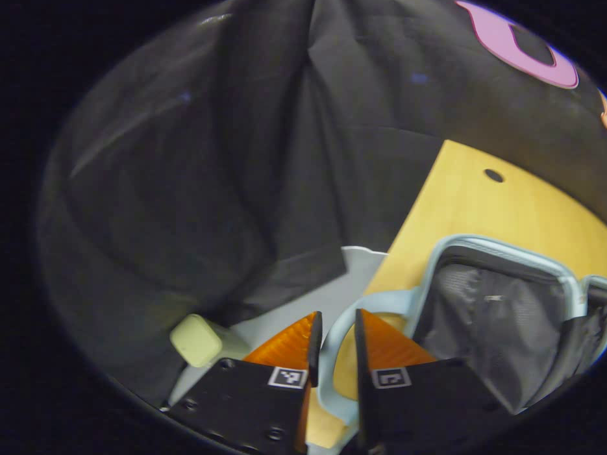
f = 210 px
<question>Give me the depth of the surface at (372, 213). A rough figure will do. Spell it out.</question>
<answer>seventy-seven centimetres</answer>
<question>Checking: how far is the surface at (397, 97) from my camera right now? A rough figure will do. Spell it out.</question>
<answer>thirty-seven centimetres</answer>
<question>Distance of the surface at (296, 280) relative to the surface at (263, 230)? A rough figure will do. Spell it out.</question>
<answer>thirty centimetres</answer>
<question>Quick one: the surface at (296, 280) or the surface at (219, 122), which is farther out from the camera?</question>
<answer>the surface at (296, 280)</answer>
<question>Is the surface at (263, 230) in excess of 100 centimetres from the lens?</question>
<answer>no</answer>
<question>How far away does the surface at (218, 344) sit from the point where this was shot? A rough figure will do. Spell it out.</question>
<answer>fifty-three centimetres</answer>
<question>Depth reading at the surface at (395, 355)? A rough figure will do. Spell it out.</question>
<answer>eight centimetres</answer>
<question>I want to know how far the surface at (218, 344) is from the surface at (397, 97). A rough figure will do. Spell it out.</question>
<answer>ninety-four centimetres</answer>
